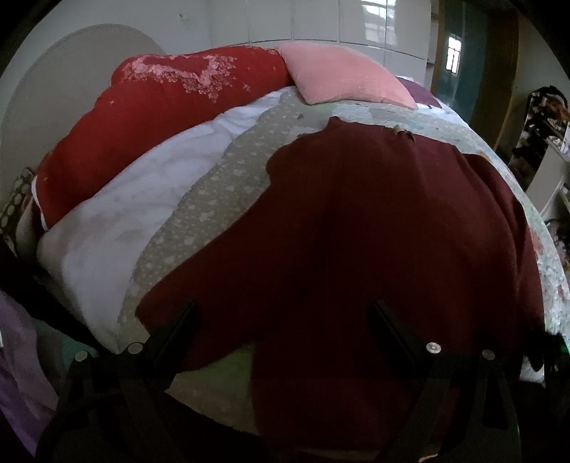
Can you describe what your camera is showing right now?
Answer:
A dark maroon cloth is spread over a bed with a patterned sheet, with red and pink pillows and a bunched white cloth around it, and dark gripper parts show at the bottom of the view.
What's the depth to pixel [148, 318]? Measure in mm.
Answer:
146mm
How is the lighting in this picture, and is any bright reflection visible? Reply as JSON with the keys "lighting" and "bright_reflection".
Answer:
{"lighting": "dim", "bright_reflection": true}
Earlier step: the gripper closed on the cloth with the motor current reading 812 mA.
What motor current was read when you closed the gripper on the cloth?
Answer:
812 mA
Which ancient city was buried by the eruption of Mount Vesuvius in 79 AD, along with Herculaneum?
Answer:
Pompeii was buried by that eruption.
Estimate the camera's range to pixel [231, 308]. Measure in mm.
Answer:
164mm
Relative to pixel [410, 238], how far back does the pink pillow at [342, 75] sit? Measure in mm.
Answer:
279mm
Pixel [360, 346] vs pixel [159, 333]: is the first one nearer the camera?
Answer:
nope
